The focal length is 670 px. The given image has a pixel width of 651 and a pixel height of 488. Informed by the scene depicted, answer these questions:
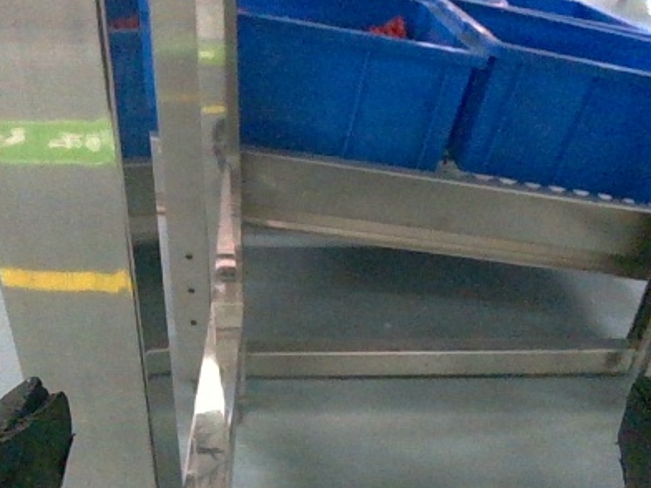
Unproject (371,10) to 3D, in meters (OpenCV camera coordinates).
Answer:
(0.072, -0.377, 1.081)

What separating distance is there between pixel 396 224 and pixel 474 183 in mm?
110

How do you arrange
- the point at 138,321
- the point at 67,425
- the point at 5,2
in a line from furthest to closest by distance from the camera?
the point at 138,321 > the point at 5,2 > the point at 67,425

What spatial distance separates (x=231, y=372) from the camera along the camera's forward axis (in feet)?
2.169

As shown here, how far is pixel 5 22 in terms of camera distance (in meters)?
0.145

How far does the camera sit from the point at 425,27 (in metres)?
1.046

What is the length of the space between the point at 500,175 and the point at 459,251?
0.119m

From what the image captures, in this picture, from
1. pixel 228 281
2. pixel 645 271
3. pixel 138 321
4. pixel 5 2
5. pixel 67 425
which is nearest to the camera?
pixel 67 425

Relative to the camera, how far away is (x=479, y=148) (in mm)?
887

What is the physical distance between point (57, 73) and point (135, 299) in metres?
0.064

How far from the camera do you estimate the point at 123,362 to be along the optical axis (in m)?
0.192

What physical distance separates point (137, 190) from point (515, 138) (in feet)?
2.568

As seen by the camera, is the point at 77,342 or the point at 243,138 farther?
the point at 243,138

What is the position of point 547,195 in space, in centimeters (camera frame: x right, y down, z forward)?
(28.1, -6.3, 86.6)

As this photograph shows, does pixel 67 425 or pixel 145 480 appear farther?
pixel 145 480

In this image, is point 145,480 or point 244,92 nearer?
point 145,480

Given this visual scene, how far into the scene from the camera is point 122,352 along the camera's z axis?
190mm

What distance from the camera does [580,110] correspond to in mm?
873

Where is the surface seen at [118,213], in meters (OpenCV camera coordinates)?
(-0.053, -0.008, 0.169)

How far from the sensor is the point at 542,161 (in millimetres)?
909

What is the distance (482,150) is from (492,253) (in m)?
0.137

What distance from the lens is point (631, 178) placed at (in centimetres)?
93.7

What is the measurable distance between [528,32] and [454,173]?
0.402 meters
